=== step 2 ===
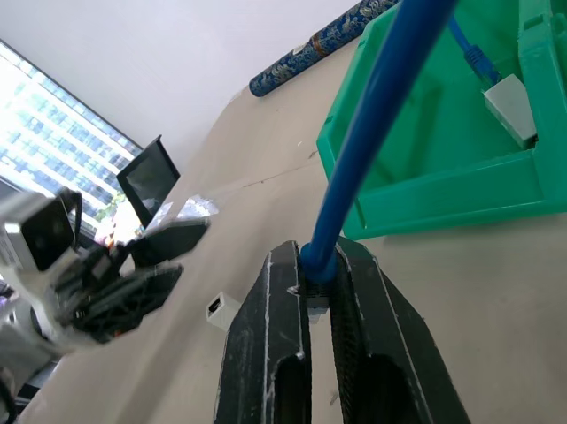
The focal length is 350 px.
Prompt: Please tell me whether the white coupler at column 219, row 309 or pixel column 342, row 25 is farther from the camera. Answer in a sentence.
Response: Between the white coupler at column 219, row 309 and pixel column 342, row 25, the one lying at greater depth is pixel column 342, row 25.

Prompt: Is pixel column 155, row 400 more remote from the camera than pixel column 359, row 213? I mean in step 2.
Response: Yes

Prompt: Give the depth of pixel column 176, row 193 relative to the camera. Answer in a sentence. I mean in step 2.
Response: The estimated depth of pixel column 176, row 193 from the camera is 69.4 cm.

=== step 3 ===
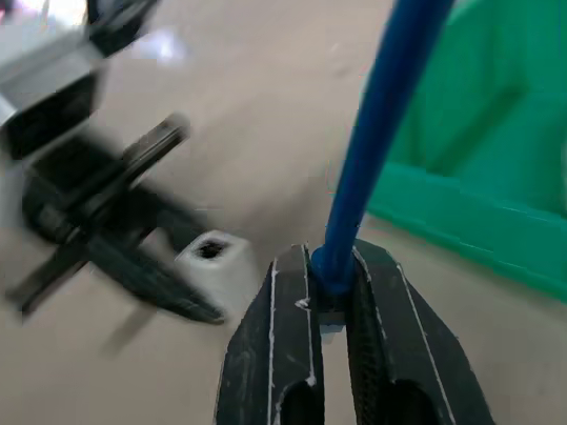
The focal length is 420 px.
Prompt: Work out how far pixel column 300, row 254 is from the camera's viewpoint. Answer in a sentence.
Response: The camera depth at pixel column 300, row 254 is 8.5 cm.

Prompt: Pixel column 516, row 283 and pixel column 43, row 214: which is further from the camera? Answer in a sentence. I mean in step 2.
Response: Looking at pixel column 516, row 283 and pixel column 43, row 214, the one further back is pixel column 43, row 214.

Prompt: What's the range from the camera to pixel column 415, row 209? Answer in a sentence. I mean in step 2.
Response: Pixel column 415, row 209 appears at a camera distance of 17.2 cm.

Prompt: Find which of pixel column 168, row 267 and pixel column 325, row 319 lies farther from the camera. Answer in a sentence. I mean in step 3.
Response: As for pixel column 168, row 267 and pixel column 325, row 319, the farther away is pixel column 168, row 267.

